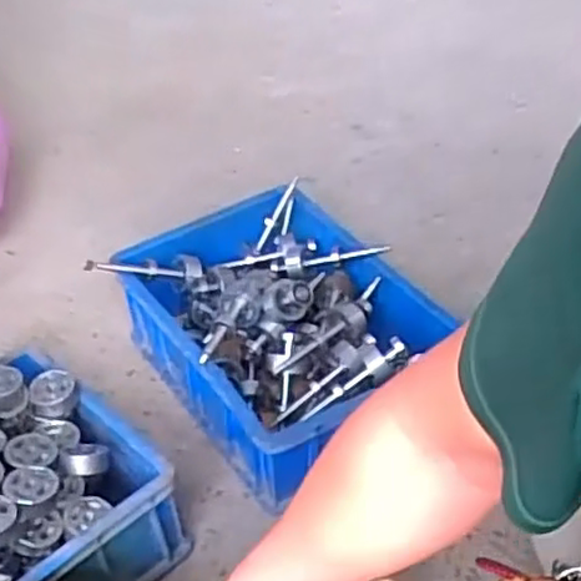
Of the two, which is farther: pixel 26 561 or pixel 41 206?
pixel 41 206

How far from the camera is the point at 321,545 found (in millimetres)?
537

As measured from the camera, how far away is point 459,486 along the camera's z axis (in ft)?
1.553

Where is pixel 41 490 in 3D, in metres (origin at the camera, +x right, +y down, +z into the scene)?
(-0.241, 0.194, 0.769)

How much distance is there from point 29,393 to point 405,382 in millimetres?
550

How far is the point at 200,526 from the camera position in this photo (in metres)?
0.937

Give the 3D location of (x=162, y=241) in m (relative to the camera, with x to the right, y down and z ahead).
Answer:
(-0.177, -0.064, 1.147)

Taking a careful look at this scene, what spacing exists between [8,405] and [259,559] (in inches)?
16.40

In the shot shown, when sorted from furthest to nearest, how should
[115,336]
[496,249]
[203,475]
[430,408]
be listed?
[496,249] → [115,336] → [203,475] → [430,408]

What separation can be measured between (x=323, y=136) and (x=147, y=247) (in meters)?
0.545

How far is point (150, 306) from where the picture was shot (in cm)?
106.7

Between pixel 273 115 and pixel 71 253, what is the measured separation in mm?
481

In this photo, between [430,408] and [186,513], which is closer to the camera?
[430,408]

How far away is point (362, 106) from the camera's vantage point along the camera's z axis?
164.2cm

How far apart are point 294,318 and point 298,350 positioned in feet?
0.149

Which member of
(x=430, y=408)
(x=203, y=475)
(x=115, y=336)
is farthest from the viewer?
(x=115, y=336)

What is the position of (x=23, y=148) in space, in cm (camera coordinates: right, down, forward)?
(-49.1, -25.3, 154.6)

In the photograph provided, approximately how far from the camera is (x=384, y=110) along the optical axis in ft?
5.433

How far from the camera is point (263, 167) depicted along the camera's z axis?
1.550 m

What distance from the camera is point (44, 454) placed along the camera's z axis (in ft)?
2.681

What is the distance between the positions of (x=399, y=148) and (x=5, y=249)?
73.0cm

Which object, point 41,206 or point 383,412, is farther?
point 41,206

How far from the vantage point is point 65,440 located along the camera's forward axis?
0.877 meters
